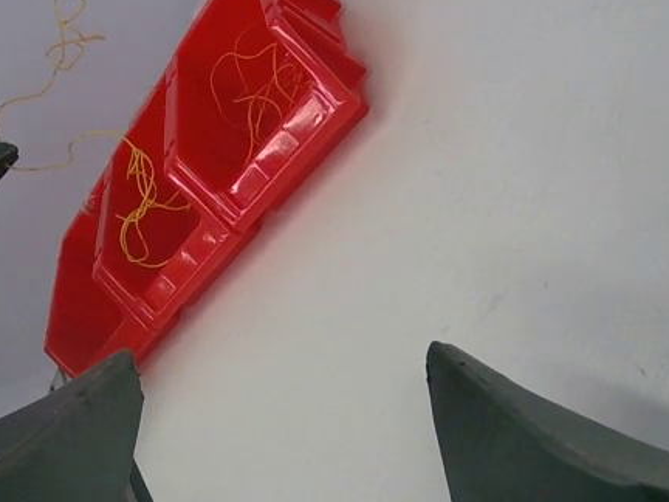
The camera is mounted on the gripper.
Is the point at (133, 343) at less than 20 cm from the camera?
no

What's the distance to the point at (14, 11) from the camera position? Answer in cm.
Roughly 63.9 cm from the viewpoint.

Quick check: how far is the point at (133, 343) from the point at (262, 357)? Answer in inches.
About 5.9 in, straight-line.

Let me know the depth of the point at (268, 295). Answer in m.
Depth: 0.395 m.

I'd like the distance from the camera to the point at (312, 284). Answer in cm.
Close to 36.0 cm.

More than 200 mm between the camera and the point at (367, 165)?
yes

